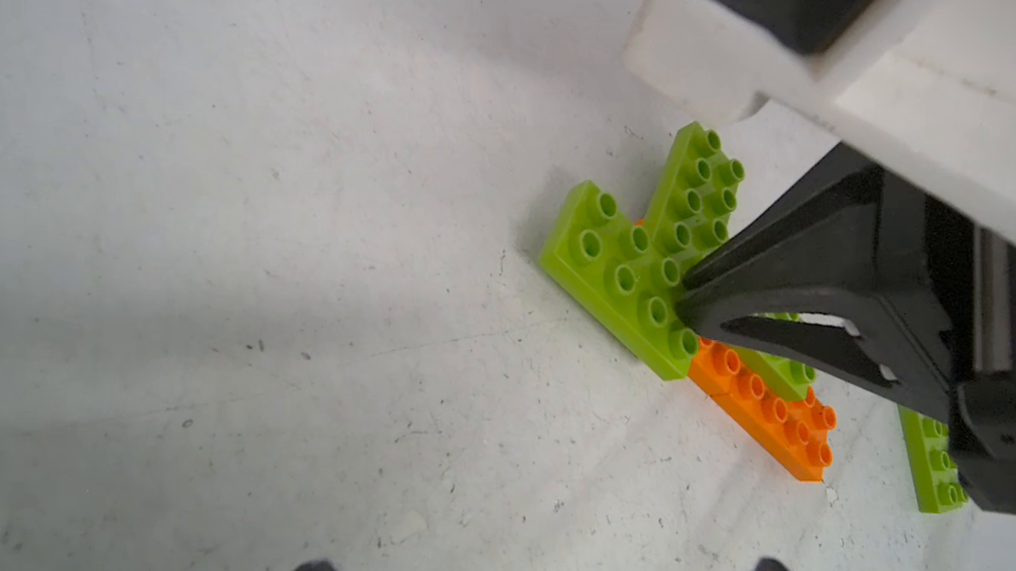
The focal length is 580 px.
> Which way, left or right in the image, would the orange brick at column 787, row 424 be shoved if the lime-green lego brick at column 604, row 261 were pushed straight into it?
right
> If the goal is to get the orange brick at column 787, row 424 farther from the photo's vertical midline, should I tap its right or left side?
left
